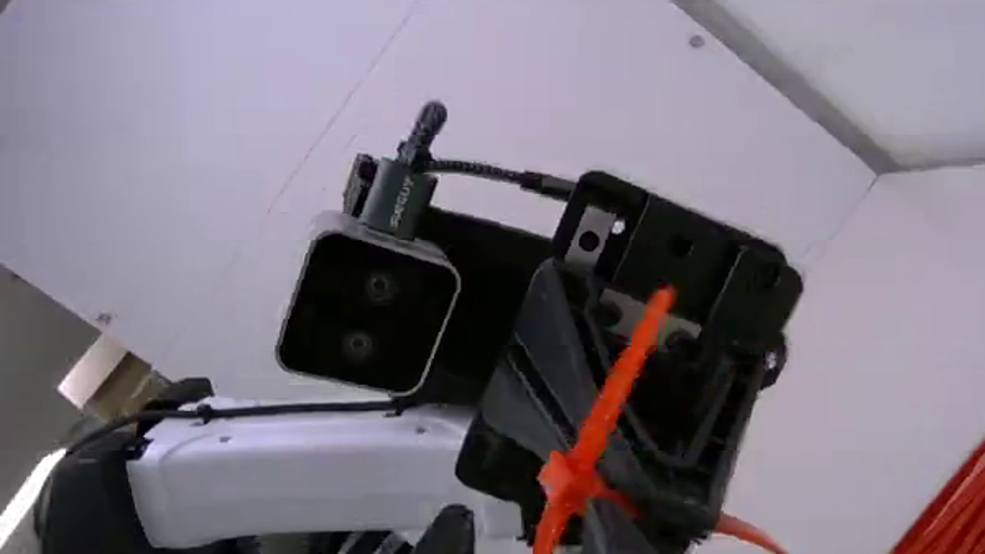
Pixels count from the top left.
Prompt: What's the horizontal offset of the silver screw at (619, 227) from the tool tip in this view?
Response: 26mm to the right.

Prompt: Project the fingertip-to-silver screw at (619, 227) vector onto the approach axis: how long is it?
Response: 111mm.

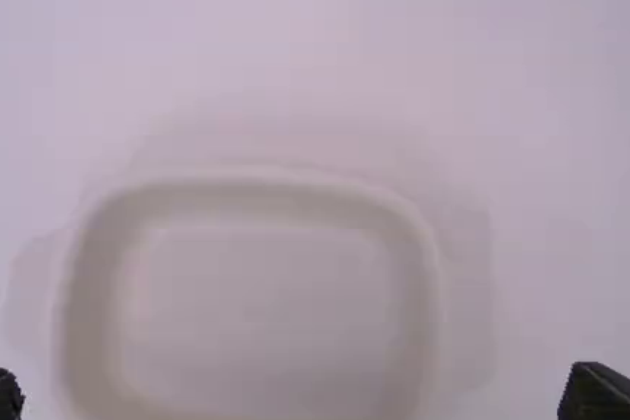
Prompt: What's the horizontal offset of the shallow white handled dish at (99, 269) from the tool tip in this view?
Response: 104mm to the left.

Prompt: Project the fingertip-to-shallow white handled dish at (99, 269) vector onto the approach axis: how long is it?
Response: 187mm.

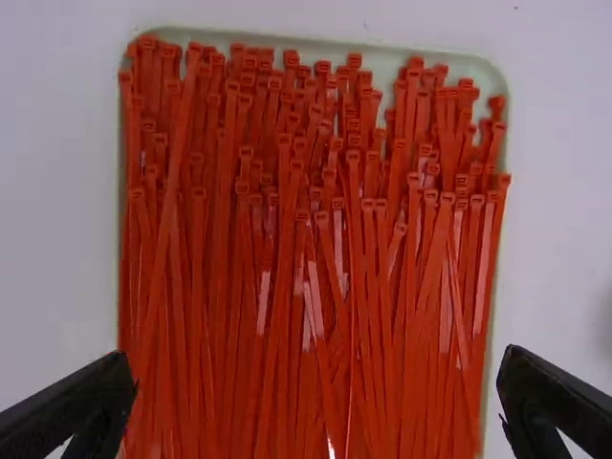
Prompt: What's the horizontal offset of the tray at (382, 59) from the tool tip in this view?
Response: 47mm to the right.

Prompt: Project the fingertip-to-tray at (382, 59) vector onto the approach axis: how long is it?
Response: 212mm.

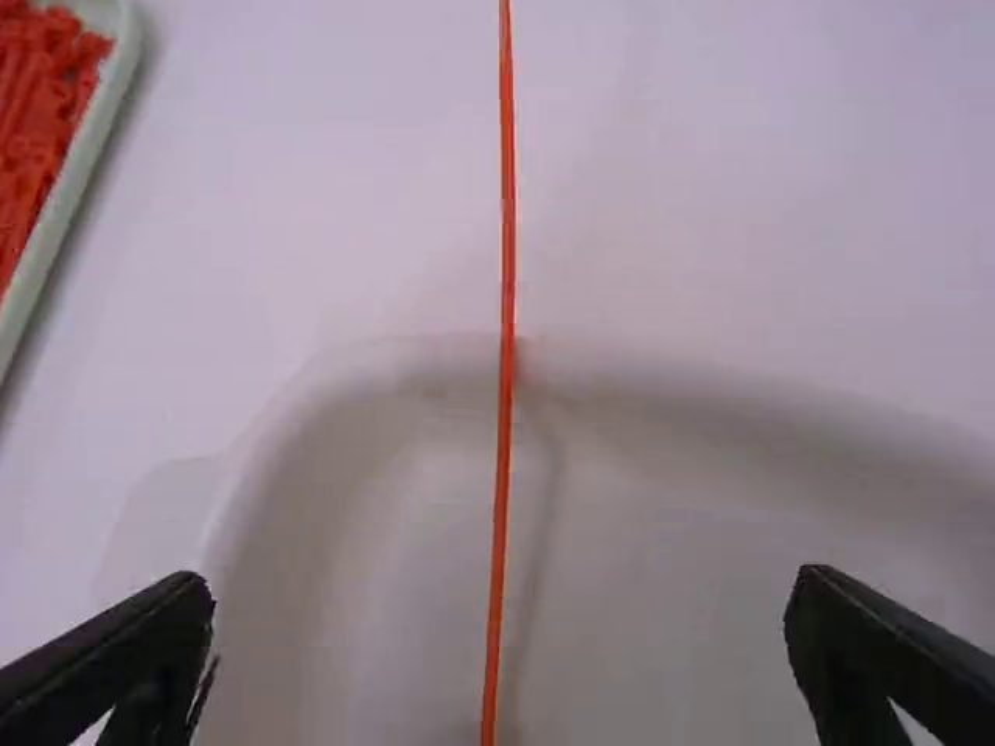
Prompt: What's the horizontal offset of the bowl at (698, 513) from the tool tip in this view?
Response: 49mm to the right.

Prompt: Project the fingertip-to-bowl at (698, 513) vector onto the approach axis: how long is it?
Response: 54mm.

